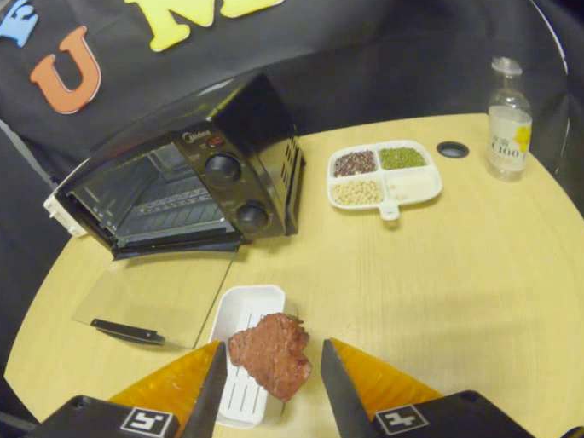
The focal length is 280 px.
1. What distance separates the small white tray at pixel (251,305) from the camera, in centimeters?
26.4
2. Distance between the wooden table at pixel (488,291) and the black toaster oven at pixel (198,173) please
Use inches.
13.1
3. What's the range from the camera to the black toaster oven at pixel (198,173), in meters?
0.274
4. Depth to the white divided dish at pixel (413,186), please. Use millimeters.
338
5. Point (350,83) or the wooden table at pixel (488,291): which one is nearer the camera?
wooden table at pixel (488,291)
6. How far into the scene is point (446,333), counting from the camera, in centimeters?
20.1
